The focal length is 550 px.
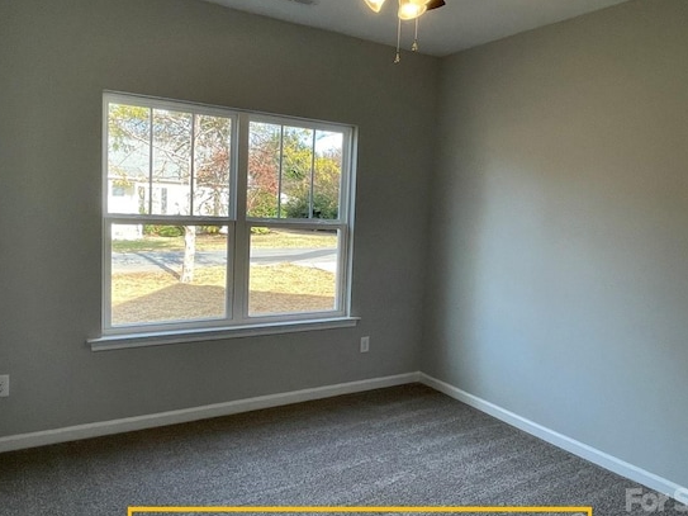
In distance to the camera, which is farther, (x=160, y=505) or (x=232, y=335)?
(x=232, y=335)

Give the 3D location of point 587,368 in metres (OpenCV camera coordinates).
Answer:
(1.42, 0.64, 3.18)

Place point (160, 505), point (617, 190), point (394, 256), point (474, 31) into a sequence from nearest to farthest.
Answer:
1. point (160, 505)
2. point (617, 190)
3. point (474, 31)
4. point (394, 256)

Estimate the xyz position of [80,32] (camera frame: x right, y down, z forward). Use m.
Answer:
(-1.41, -1.20, 2.94)

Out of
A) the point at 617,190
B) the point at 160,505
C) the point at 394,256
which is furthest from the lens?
the point at 394,256

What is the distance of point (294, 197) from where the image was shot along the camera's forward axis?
149 inches

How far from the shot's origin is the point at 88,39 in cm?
296

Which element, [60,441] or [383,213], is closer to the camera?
[60,441]

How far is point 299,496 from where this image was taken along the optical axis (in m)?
2.62

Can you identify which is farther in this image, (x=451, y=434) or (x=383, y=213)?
(x=383, y=213)

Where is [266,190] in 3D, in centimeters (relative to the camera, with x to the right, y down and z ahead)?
(-52, -45, 366)

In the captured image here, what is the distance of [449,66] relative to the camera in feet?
13.5

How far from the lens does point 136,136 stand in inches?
126

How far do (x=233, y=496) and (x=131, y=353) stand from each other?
1126 mm

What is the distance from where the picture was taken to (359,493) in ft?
8.73

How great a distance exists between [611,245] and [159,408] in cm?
282

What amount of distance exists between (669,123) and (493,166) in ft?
3.87

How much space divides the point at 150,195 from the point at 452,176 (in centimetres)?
215

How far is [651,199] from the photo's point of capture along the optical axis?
2.84m

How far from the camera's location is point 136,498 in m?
2.53

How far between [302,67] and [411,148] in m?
1.04

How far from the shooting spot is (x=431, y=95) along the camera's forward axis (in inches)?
165

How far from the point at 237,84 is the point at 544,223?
2105 millimetres
